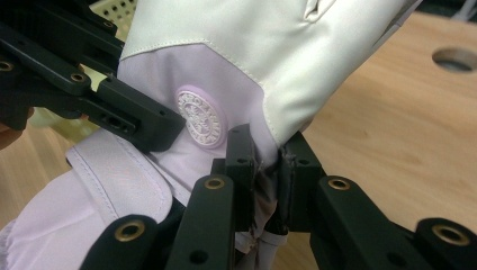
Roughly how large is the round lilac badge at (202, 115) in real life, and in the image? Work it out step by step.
Real size: about 2.9 cm
Opposite edges: (187, 85), (217, 146)
Size in pixels = sqrt((217 - 187)^2 + (146 - 85)^2) = 68 px
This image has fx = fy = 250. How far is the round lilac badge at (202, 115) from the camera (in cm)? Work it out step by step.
Depth = focal length * real size / size in pixels = 250 * 2.9 / 68 = 10.7 cm
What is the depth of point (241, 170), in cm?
7.4
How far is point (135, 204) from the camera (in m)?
0.093
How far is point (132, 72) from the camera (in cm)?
10.4
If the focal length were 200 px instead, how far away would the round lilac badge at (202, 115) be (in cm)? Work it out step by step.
Depth = focal length * real size / size in pixels = 200 * 2.9 / 68 = 8.5 cm
